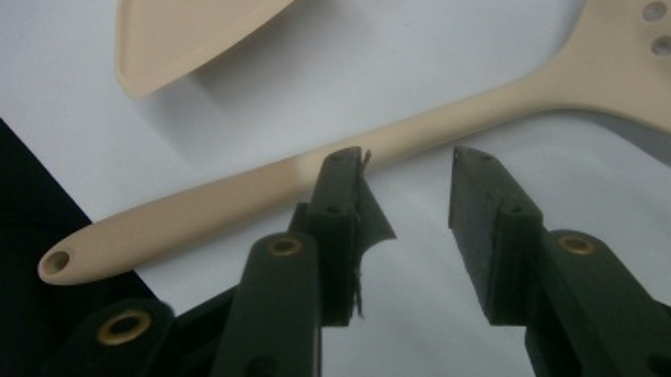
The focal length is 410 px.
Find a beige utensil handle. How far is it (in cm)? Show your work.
Position in the image: (173, 222)
Edges: (39, 274), (536, 82)
Size in pixels = √((536 − 39)² + (274 − 82)²) = 533 px
Actual size ≈ 21.9 cm
Distance from the camera = focal length × actual size ÷ size in pixels = 410 × 21.9 ÷ 533 = 16.8 cm
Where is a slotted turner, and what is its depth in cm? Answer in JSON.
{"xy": [658, 62], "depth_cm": 13.9}
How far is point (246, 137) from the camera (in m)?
0.177
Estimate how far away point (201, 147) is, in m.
0.180
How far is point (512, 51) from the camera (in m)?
0.162
